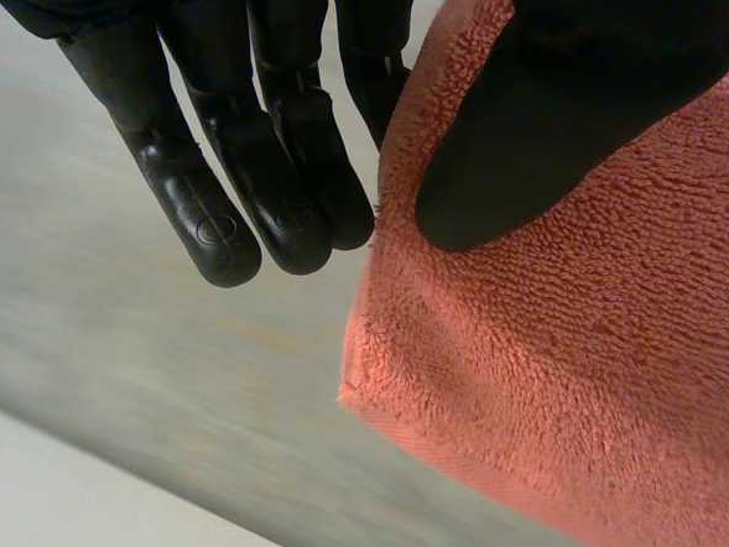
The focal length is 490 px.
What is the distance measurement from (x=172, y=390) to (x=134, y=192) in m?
0.243

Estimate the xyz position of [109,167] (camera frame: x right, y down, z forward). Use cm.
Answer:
(-31.0, -12.9, 58.4)

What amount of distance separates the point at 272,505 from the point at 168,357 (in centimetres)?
21.4

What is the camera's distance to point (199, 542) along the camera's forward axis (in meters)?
0.549

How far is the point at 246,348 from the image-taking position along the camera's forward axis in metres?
0.570

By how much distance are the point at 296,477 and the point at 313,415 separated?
0.247 feet

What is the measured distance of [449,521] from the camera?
544mm

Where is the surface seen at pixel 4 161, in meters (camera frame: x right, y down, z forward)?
(-0.449, -0.140, 0.594)

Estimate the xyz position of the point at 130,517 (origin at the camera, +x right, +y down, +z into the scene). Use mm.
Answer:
(-273, 286, 555)

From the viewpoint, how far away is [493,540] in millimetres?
540

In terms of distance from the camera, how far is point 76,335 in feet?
1.927

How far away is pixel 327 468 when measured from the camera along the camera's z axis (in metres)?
0.557

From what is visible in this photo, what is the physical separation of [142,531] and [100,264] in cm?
31.8

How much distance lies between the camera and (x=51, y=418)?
58.9 centimetres

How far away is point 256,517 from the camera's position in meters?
0.562

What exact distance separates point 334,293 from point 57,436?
388 millimetres

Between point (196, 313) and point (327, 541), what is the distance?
30.6 centimetres

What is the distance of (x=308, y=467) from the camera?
0.559 m
